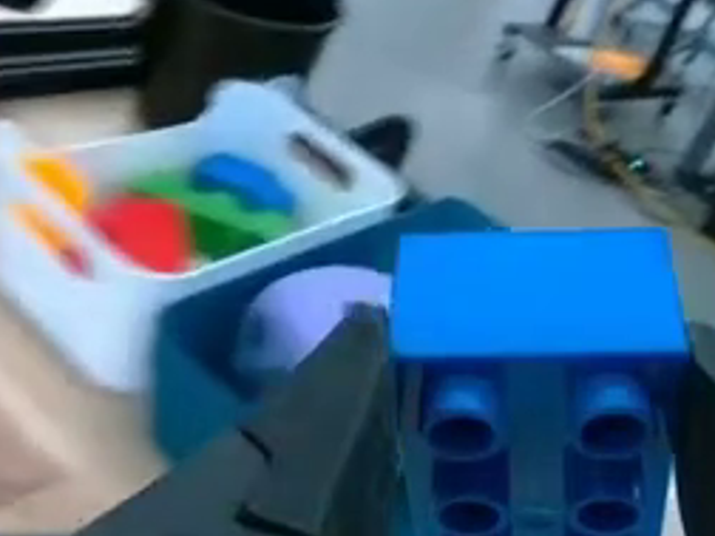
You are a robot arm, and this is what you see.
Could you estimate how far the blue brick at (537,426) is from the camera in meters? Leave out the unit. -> 0.10
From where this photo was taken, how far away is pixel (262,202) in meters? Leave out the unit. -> 0.58
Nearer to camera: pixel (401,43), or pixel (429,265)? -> pixel (429,265)
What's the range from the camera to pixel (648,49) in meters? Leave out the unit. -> 3.83
